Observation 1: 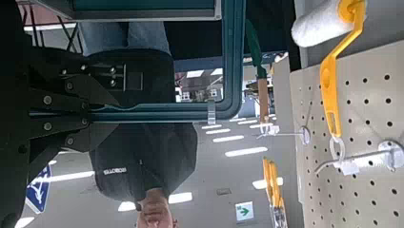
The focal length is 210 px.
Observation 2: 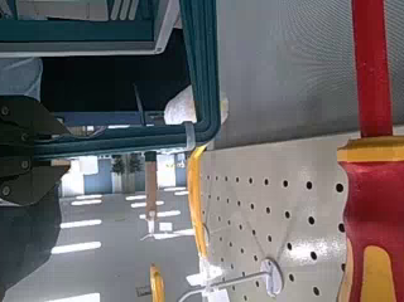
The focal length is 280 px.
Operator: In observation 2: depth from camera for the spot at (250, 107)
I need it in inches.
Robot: approx. 15 inches
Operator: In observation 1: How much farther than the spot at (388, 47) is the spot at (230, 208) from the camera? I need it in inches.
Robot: approx. 115 inches
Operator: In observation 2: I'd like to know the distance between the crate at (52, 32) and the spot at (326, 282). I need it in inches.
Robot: approx. 12 inches
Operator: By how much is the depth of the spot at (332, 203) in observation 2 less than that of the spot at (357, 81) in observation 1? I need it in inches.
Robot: 3 inches
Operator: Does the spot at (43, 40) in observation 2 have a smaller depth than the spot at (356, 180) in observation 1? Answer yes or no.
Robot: yes
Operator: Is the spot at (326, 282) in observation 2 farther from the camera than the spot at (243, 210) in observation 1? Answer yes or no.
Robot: no
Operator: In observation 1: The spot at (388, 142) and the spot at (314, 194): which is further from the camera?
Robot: the spot at (314, 194)
